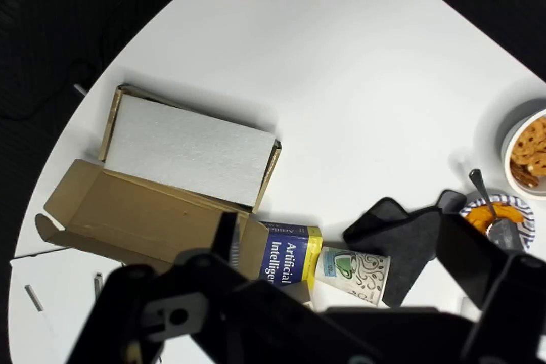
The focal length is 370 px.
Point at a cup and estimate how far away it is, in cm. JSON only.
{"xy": [354, 273], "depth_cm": 61.2}
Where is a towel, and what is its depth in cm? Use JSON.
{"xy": [407, 242], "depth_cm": 65.3}
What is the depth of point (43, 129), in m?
1.397
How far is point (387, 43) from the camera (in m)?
0.567
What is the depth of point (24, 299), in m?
0.732
